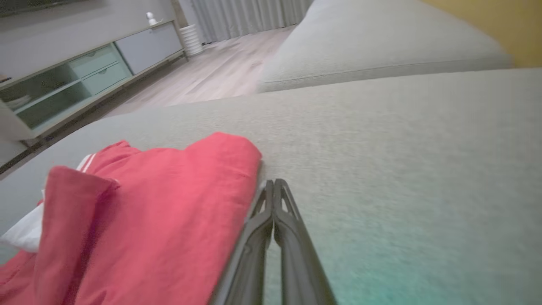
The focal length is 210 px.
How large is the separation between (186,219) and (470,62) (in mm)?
543

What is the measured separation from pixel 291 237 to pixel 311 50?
566 mm

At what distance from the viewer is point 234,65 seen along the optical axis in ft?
6.77

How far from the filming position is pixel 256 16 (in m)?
3.11

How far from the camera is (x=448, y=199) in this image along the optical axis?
127mm

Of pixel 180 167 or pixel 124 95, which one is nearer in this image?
pixel 180 167

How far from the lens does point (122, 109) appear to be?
181.8cm

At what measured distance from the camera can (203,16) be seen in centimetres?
326.4

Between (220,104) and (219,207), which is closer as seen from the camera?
(219,207)

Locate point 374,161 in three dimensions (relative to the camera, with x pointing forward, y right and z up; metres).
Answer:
(0.162, 0.080, 0.006)

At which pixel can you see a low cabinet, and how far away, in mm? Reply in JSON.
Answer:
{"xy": [84, 80], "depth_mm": 1646}

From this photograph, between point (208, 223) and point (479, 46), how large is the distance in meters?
0.58

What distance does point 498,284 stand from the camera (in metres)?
0.09

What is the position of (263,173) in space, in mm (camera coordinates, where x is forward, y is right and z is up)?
(180, -7, -4)

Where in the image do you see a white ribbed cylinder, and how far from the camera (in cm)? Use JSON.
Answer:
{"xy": [190, 40], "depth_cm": 283.8}

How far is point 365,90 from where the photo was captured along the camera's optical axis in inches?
10.44

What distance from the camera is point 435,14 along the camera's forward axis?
1.779ft

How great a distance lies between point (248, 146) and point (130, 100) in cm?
232.2

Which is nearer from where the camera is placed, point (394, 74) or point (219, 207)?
point (219, 207)
